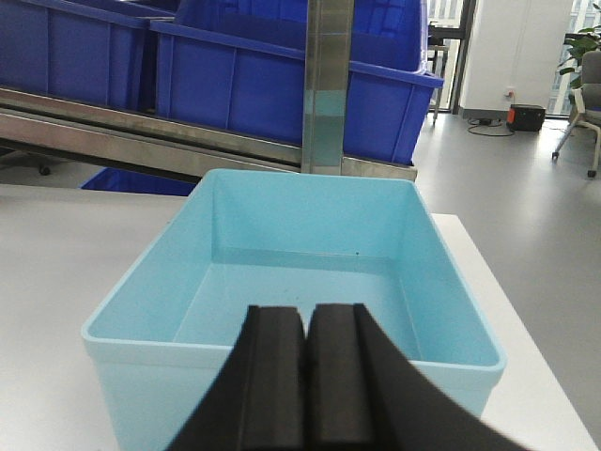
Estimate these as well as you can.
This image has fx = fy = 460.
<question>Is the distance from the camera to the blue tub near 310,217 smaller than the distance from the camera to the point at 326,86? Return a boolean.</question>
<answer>True</answer>
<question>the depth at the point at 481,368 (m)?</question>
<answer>0.262 m.</answer>
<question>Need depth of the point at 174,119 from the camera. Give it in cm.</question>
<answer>79.9 cm.</answer>
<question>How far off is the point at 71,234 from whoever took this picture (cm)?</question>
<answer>60.8 cm.</answer>
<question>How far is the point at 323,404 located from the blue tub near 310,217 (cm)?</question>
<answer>48.1 cm.</answer>
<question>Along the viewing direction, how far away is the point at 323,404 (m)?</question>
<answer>0.079 m.</answer>
